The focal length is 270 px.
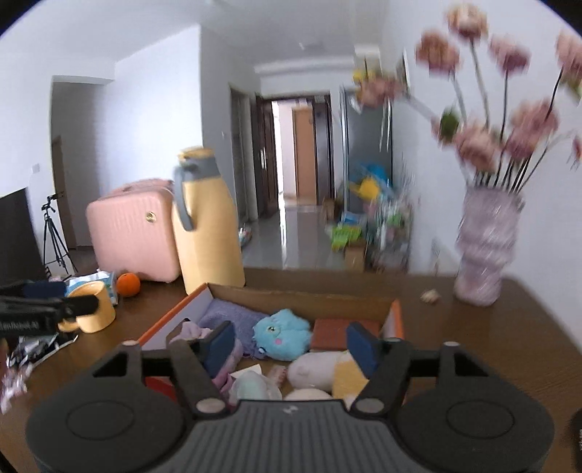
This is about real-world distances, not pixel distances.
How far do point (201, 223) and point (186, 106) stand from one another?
8.777 ft

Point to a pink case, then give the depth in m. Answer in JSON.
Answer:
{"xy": [134, 233], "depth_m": 0.582}

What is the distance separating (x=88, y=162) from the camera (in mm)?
2870

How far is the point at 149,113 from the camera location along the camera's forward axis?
2492mm

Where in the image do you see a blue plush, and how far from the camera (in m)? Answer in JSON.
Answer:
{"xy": [282, 335], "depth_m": 0.381}

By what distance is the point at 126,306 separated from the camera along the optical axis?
536 millimetres

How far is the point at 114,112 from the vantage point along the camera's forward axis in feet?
8.346

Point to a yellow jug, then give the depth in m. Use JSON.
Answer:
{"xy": [209, 222], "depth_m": 0.503}

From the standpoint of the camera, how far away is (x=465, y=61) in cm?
69.8

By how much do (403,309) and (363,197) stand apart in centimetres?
232.4

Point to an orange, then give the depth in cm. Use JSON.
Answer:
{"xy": [128, 285], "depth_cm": 56.6}

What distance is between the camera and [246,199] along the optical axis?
4.050 meters

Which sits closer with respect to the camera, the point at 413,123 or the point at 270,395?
the point at 270,395

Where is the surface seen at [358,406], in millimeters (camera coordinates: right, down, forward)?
(17, 37, 61)

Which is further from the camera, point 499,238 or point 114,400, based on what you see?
point 499,238

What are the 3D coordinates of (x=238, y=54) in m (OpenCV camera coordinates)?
(-0.779, -3.034, 3.053)

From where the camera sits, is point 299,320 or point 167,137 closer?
point 299,320

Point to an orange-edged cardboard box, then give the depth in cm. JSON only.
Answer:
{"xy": [174, 311], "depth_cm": 39.0}

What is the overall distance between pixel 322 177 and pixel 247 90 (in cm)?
198.7

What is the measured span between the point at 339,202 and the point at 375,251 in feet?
6.041

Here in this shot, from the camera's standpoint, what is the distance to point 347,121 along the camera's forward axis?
8.749ft

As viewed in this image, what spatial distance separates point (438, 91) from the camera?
42.66 inches

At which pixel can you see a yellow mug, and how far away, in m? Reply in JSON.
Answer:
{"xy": [105, 314], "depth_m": 0.459}
